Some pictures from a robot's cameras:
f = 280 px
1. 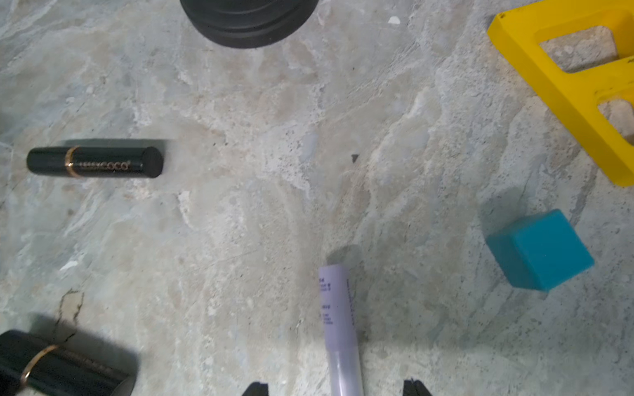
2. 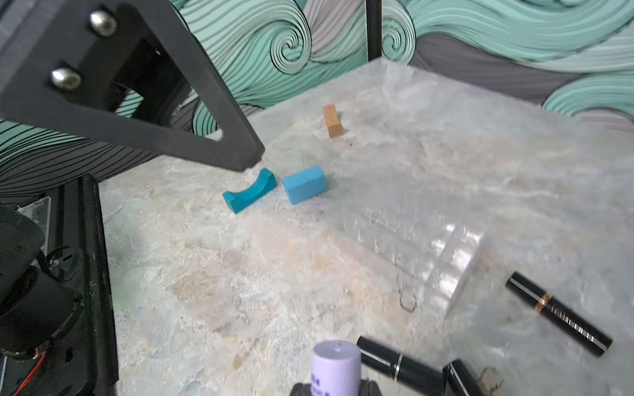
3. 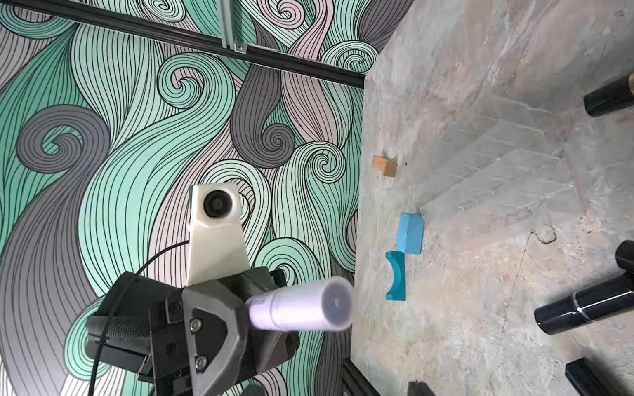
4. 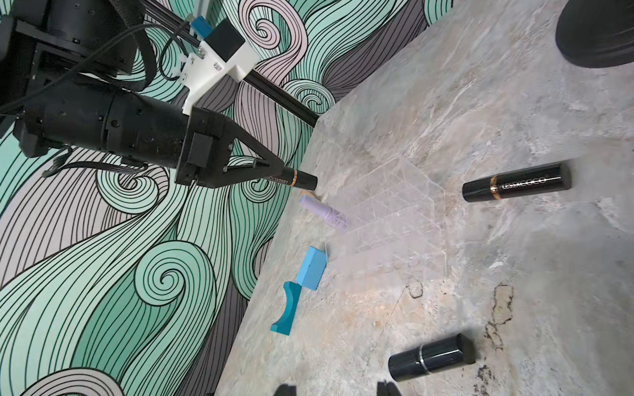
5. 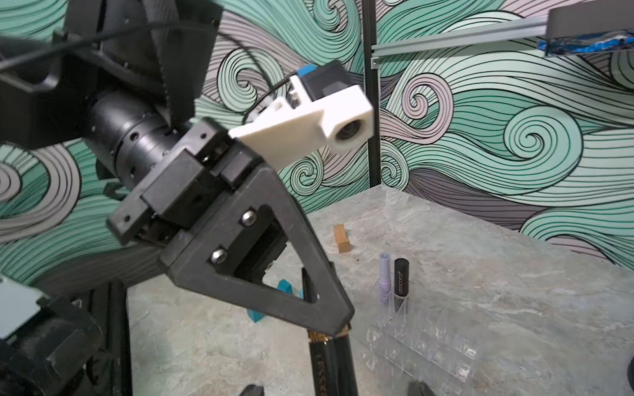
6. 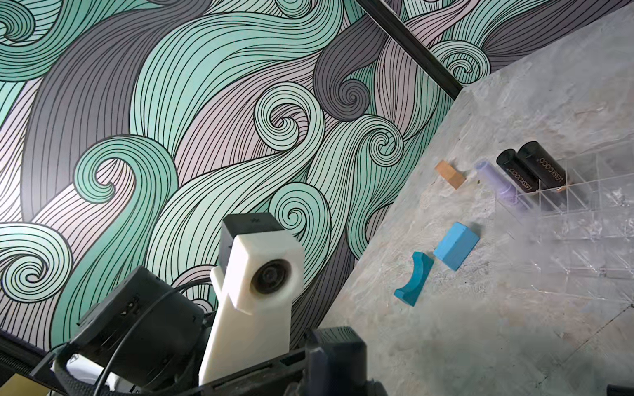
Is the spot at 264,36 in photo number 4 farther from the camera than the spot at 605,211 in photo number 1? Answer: Yep.
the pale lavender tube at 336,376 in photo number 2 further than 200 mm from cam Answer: Nope.
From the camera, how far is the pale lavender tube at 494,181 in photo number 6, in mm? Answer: 354 mm.
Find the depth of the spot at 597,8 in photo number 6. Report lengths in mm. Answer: 400 mm.
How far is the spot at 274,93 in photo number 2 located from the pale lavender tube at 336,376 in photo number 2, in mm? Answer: 591 mm.
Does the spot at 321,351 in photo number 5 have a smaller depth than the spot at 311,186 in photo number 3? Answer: Yep.
